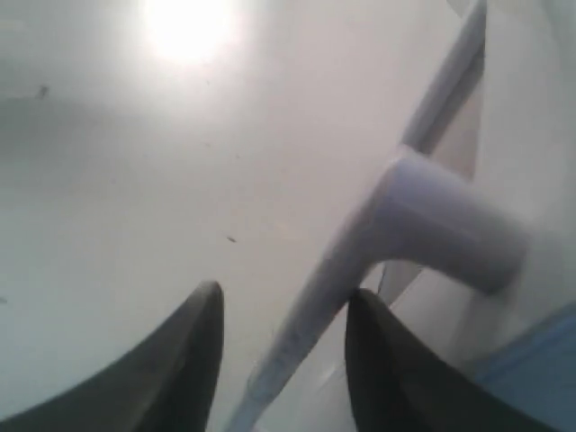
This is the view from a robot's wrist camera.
Can you tell how far point (x=157, y=337) is from the camera? I need it in centimeters. Digits only.
Answer: 8.7
Between point (x=437, y=403) and point (x=353, y=403), which is further from where the shot was taken?
Answer: point (x=353, y=403)
is point (x=85, y=390) nearer to camera compared to point (x=204, y=376)
Write 1 for yes and 0 for no.
Answer: 1
I want to know how far point (x=160, y=355) is from the camera. I need it in centimeters. Digits only.
Answer: 7.9
Is distance camera to point (x=141, y=348) smaller than 20 cm? Write 1 for yes and 0 for no.
Answer: 1
